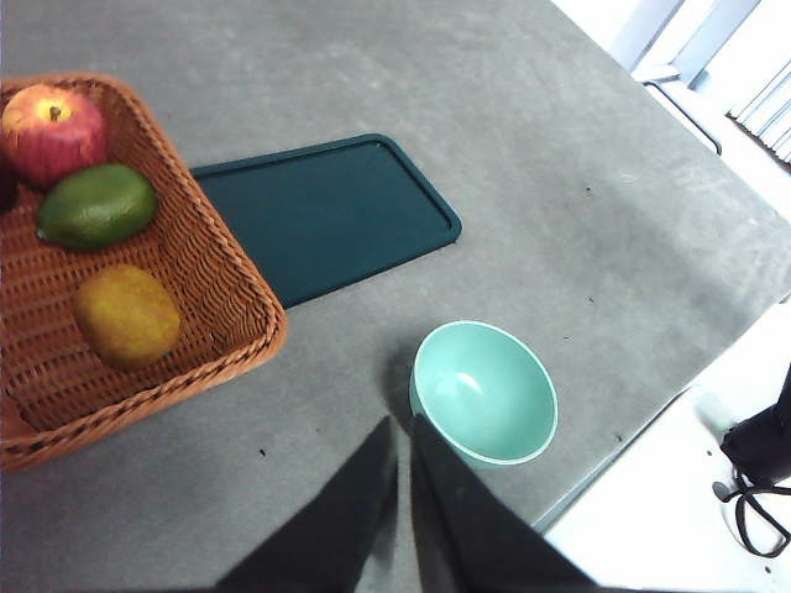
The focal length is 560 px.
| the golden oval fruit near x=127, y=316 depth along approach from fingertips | 22.5 cm |
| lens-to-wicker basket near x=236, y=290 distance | 40.2 cm |
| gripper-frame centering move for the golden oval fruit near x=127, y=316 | left by 17.6 cm, down by 6.6 cm |
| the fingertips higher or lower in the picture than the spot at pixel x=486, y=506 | higher |
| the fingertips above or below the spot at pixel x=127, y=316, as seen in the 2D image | below |
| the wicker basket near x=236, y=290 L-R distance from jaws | left by 12.2 cm |
